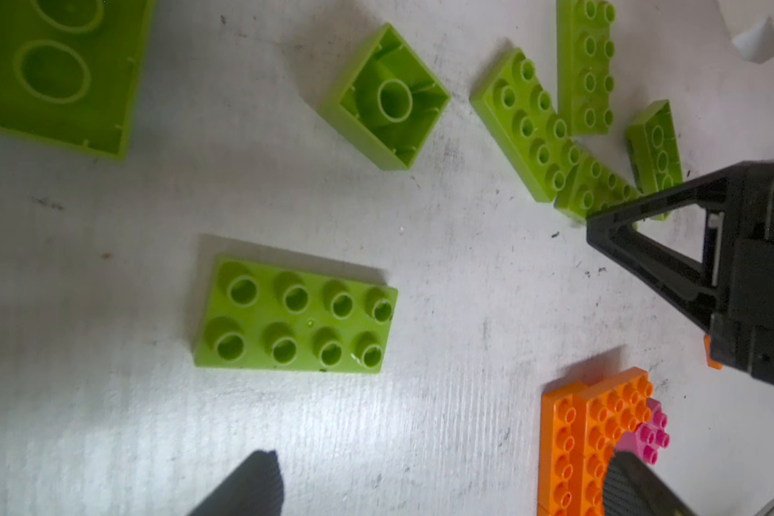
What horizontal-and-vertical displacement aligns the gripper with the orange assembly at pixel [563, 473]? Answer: right by 6.7 centimetres, then down by 12.2 centimetres
